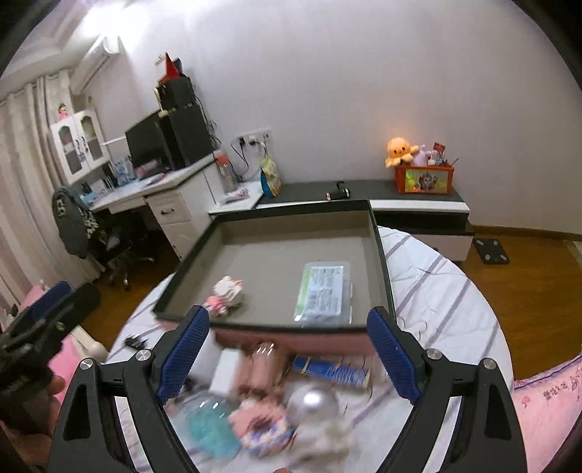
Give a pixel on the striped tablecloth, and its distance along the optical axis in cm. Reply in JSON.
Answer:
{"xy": [436, 302], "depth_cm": 22.7}

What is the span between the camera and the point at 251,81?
107.4 cm

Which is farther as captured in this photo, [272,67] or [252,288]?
[272,67]

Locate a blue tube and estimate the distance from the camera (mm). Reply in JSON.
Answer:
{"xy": [331, 370], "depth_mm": 192}

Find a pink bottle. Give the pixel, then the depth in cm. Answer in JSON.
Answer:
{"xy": [262, 368], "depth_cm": 18.8}

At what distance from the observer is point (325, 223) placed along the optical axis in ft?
1.244

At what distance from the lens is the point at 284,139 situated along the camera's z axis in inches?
50.47

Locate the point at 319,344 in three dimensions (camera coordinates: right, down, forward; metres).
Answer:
(0.031, 0.089, 0.197)

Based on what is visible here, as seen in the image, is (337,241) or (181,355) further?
(337,241)

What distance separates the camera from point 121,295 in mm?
1528

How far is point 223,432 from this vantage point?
0.530 feet

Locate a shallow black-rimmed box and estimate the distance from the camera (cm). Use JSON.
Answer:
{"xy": [291, 215], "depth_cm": 38.7}

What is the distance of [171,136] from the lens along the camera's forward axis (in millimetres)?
1070

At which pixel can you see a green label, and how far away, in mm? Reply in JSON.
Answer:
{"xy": [323, 293], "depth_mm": 243}

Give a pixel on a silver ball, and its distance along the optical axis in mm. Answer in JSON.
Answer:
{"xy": [312, 404], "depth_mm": 148}

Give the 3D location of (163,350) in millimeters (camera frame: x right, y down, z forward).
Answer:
(-47, 39, 71)

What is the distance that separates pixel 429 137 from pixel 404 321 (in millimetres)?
1288

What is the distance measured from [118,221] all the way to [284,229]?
6.079 feet

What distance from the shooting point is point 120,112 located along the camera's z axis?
1345 millimetres

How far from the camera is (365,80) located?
922mm

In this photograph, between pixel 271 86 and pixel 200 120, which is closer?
pixel 271 86

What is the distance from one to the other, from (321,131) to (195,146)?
0.774 m

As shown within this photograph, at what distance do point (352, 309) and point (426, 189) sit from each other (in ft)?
3.595
